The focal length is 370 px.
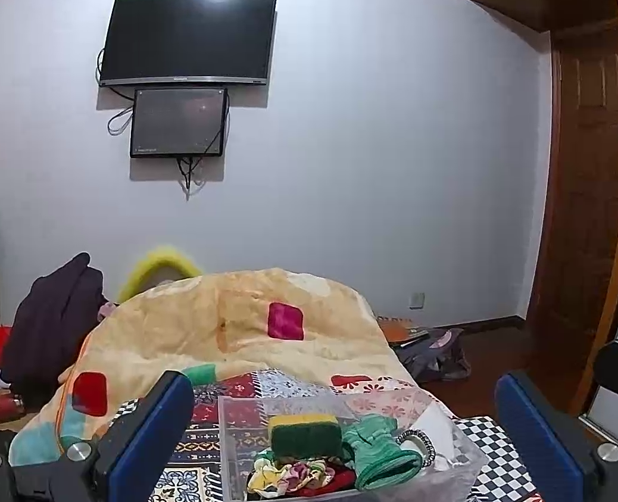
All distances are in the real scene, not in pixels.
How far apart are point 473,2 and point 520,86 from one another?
1.932 ft

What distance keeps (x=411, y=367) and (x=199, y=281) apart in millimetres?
1028

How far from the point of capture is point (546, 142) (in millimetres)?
1874

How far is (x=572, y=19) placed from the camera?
4.647 ft

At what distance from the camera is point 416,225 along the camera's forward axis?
5.957ft

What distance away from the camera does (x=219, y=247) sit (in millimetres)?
1586

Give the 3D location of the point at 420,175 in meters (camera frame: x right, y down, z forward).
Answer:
(0.554, -0.383, 1.755)

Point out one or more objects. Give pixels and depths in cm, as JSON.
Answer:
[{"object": "yellow quilt", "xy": [238, 321], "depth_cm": 78.7}, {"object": "dark garment", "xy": [47, 321], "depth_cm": 69.8}, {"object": "TV", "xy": [187, 41], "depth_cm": 127.2}, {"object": "green knitted cloth", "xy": [382, 453], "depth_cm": 27.0}]

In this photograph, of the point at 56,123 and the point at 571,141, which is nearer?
the point at 56,123

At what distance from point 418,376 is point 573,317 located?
1062mm

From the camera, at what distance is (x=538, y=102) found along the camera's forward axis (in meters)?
1.85

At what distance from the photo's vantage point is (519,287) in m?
2.13

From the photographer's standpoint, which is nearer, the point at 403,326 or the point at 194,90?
the point at 194,90

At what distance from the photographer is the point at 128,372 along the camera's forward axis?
63.2cm

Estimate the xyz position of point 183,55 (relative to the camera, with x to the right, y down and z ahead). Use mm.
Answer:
(-527, -799, 1283)

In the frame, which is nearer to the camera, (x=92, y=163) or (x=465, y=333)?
(x=92, y=163)

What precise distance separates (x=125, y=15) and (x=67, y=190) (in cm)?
78.4

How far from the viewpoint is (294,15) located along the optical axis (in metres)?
1.42
